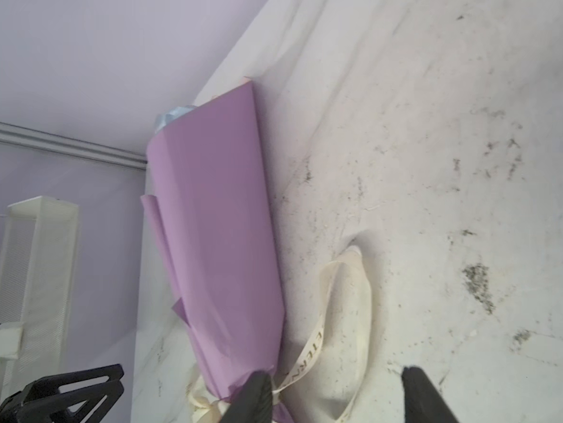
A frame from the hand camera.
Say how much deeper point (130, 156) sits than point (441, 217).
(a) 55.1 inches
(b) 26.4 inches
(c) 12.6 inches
b

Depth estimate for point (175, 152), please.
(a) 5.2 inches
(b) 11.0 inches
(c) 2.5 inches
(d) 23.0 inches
b

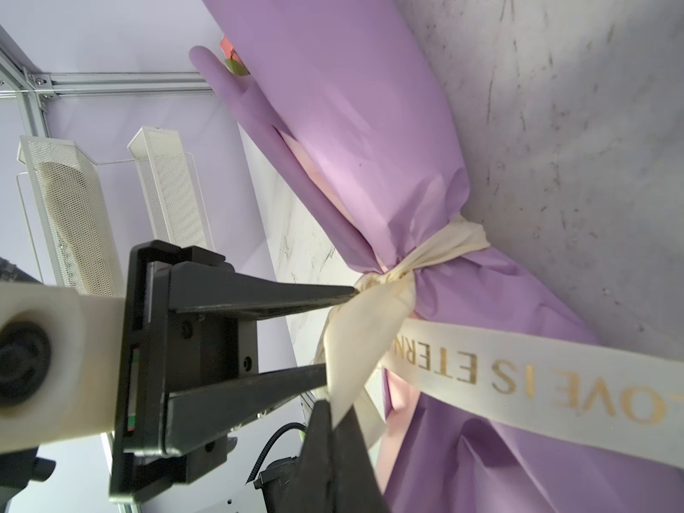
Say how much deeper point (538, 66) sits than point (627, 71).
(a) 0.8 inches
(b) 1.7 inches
a

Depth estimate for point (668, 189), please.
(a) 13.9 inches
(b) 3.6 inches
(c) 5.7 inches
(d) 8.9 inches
b

